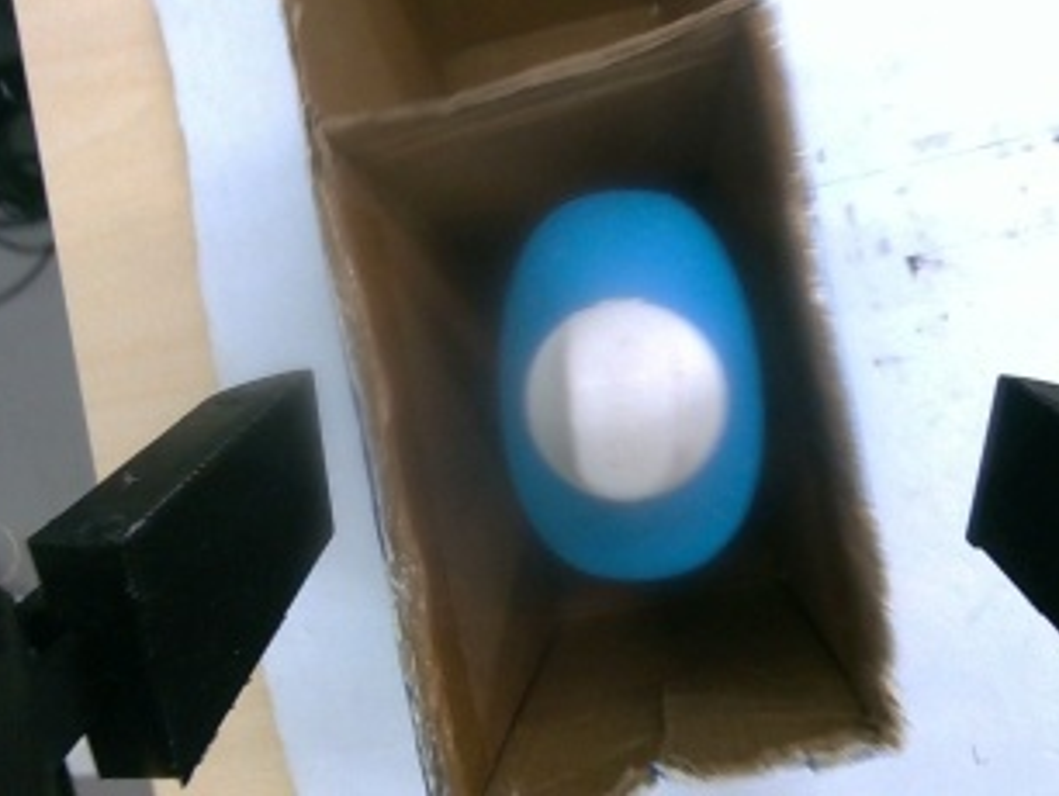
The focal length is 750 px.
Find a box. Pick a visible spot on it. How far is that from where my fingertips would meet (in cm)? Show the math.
Where the fingertips would meet: pixel (639, 431), depth: about 11.4 cm
Box: pixel (517, 84), depth: about 15.7 cm
Ahead = object depth - fingertip depth = 15.7 - 11.4 = 4.3 cm
Right of the fingertips: about -2.2 cm
Down from the fingertips: about -7.0 cm
Total distance = sqrt(ahead^2 + right^2 + down^2) = sqrt(4.3^2 + (-2.2)^2 + (-7.0)^2) = 8.5 cm
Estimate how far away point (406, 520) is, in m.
0.158
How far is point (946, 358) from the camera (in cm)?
30.0
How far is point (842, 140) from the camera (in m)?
0.308
